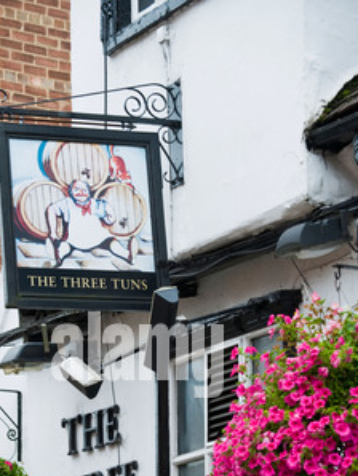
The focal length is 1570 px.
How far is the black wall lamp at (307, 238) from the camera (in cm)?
797.3
